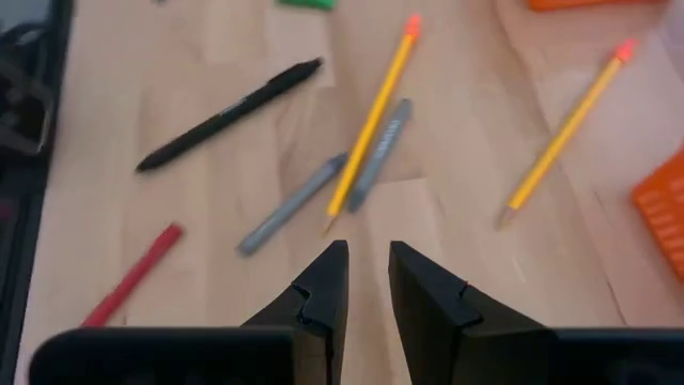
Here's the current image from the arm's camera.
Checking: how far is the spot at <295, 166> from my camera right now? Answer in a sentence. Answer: Its depth is about 0.225 meters.
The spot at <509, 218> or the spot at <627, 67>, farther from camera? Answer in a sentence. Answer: My answer is the spot at <627, 67>.
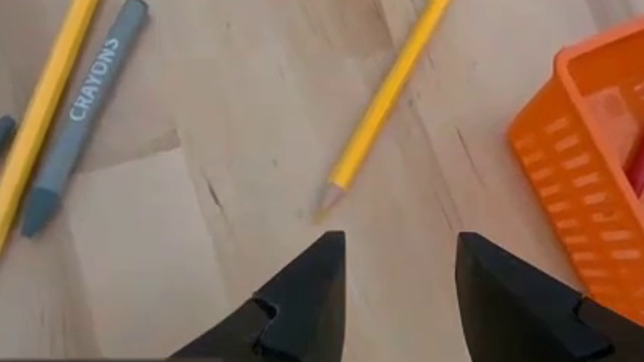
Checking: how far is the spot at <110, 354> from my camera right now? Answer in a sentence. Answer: Its depth is about 0.163 meters.
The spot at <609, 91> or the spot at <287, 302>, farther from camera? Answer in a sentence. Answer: My answer is the spot at <609, 91>.
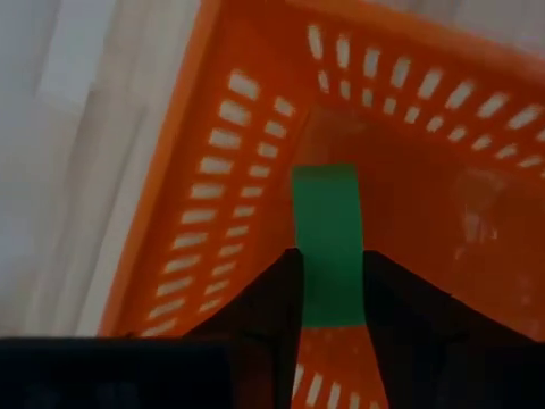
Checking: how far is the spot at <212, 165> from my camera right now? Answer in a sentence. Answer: Its depth is about 0.091 meters.
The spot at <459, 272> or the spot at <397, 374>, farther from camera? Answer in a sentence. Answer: My answer is the spot at <459, 272>.
